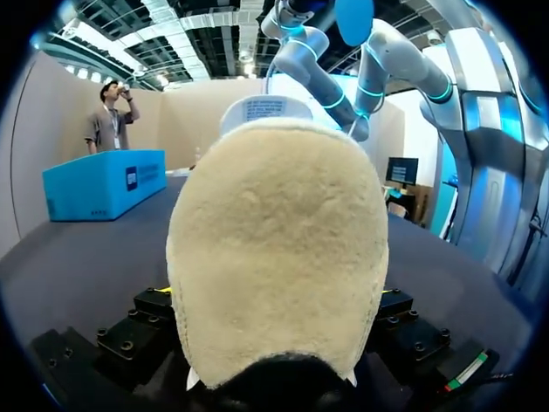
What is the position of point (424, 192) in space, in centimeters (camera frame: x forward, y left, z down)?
(198.6, -213.7, -21.1)

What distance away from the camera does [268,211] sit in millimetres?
49

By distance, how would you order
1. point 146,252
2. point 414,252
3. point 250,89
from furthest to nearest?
point 250,89
point 414,252
point 146,252

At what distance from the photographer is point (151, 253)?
0.19 meters

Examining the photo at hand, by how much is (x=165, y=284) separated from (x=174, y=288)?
0.13m

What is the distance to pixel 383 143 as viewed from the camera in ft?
7.23

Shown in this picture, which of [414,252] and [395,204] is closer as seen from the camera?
[414,252]

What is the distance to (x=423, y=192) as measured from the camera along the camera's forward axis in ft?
6.53

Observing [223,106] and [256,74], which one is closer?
[223,106]

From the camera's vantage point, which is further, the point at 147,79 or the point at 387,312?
the point at 147,79

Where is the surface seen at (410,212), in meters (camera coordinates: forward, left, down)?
(2.001, -1.838, 0.075)

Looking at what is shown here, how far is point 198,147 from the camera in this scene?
2167 mm

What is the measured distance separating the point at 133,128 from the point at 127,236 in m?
2.47

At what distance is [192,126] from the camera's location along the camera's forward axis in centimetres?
209.7

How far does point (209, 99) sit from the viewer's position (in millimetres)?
2007

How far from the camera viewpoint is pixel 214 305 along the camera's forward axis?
47 millimetres

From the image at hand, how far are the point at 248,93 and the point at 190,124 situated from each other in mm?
846

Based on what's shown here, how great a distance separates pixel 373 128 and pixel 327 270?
2.64 meters

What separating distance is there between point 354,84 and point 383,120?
930 mm

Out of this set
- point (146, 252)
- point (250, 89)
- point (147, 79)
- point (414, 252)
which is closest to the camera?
point (146, 252)

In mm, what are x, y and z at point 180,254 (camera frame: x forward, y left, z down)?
(52, 30, 15)

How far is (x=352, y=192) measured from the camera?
51 millimetres

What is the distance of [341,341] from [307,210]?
0.146 ft
